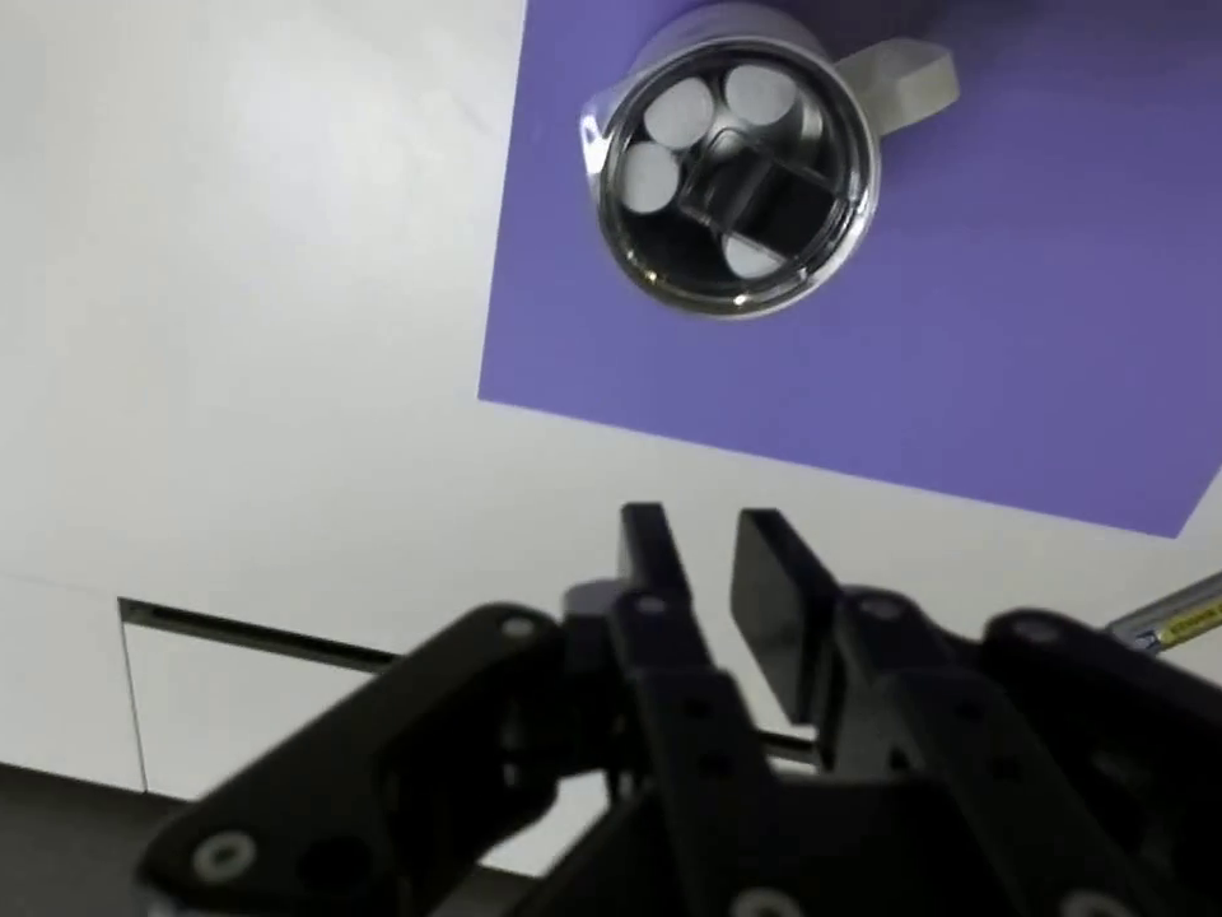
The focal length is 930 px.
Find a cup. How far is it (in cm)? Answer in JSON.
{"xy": [774, 205], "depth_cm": 29.1}
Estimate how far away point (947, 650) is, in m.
0.119
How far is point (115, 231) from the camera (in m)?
0.431
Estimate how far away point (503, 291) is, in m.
0.418
